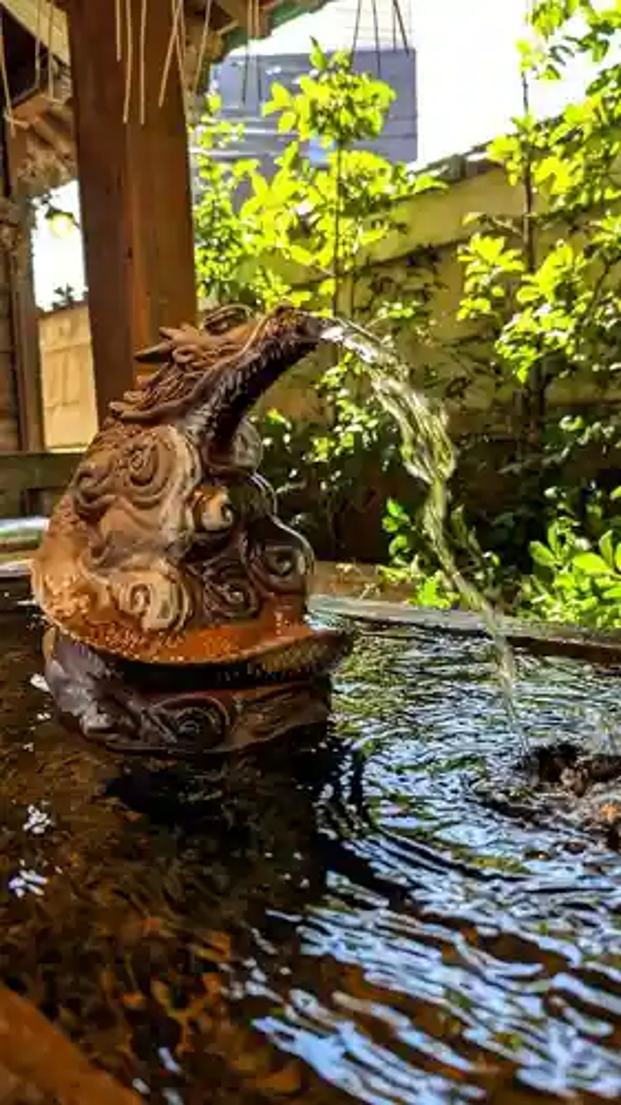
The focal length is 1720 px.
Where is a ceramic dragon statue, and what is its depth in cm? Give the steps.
Pixel: (184, 555)
Endpoints: (166, 750), (211, 312)
Apparent size = √((211 - 166)² + (750 - 312)²) = 440 px
True size ≈ 40.0 cm
Depth = focal length · true size / apparent size = 1720 · 40.0 / 440 = 156.4 cm
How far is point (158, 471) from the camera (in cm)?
155.8
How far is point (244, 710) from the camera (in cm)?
155.8
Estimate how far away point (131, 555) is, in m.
1.559
